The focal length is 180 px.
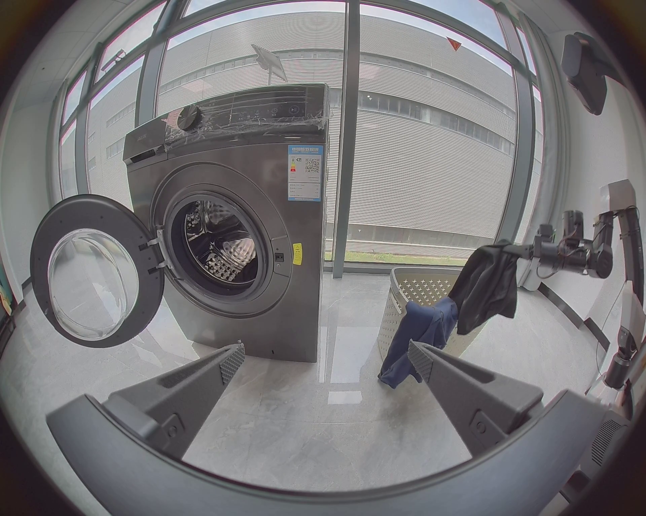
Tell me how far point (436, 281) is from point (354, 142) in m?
0.79

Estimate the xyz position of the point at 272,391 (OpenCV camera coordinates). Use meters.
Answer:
(-0.176, 0.471, 0.505)

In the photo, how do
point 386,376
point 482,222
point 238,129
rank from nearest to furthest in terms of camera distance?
point 238,129 → point 386,376 → point 482,222

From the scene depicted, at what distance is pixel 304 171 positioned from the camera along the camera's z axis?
315 mm

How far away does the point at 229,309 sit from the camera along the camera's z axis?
1.646ft

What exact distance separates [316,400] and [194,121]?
84.3 cm

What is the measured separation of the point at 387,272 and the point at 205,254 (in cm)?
113.7

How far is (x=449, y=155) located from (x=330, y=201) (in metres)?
0.90

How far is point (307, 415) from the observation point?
0.44 meters

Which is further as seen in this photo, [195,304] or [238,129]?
[195,304]

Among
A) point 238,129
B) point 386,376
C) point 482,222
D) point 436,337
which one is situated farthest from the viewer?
point 482,222

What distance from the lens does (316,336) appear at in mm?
530

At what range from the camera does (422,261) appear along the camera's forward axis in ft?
4.29

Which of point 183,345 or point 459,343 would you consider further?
point 183,345

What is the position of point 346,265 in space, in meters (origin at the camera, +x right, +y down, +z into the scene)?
(0.167, 0.062, 1.244)

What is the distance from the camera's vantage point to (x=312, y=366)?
61.2 cm

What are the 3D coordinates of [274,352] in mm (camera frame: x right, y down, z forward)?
(-178, 352, 585)

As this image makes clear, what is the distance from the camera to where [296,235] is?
0.38m

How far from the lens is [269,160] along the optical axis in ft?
1.00

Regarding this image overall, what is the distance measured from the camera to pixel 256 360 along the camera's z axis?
61.1 centimetres

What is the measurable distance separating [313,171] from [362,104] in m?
0.93

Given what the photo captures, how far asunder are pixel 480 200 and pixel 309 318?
1.54 m
